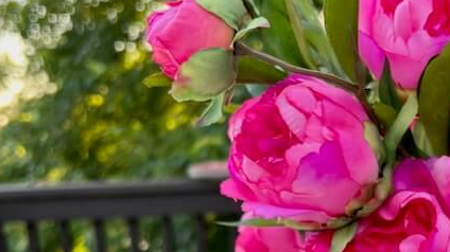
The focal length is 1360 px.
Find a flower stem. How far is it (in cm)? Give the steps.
Position in the image: (296, 68)
Edges: (235, 48), (361, 90)
Size in the image = sqrt((361 - 235)^2 + (90 - 48)^2) = 133 px
Physical size: about 8.8 cm
Depth = focal length * physical size / size in the image = 1360 * 8.8 / 133 = 90.0 cm
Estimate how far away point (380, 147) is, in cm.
89.7
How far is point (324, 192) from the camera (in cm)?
86.7
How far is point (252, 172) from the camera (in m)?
0.87
